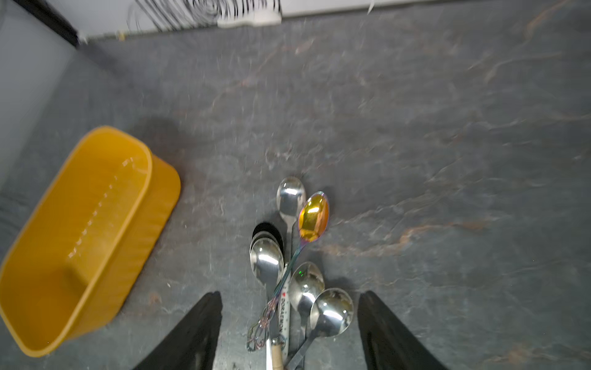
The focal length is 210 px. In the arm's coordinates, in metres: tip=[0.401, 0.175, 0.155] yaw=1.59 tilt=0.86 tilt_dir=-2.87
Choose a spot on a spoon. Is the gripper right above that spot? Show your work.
Spoon: at (331, 314)
Going straight down, the gripper lands at: (327, 282)
Error right in the image: about 0.004 m
Error up in the image: about -0.025 m
Image right, in the arm's axes = (cos(yaw), sin(yaw)) = (cos(1.59), sin(1.59)) = (-0.019, 1.000)
Image up, in the arm's axes = (-sin(yaw), cos(yaw)) = (-1.000, -0.019)
Move = error right * image right + error up * image up = 0.004 * (-0.019, 1.000) + (-0.025) * (-1.000, -0.019) = (0.025, 0.004) m
Target = tip + move = (0.401, 0.175) + (0.025, 0.004) = (0.426, 0.179) m
Length of the move = sqrt(0.025^2 + 0.004^2) = 0.025 m
Lined up (within 0.02 m)? 0.025 >= 0.02, so no
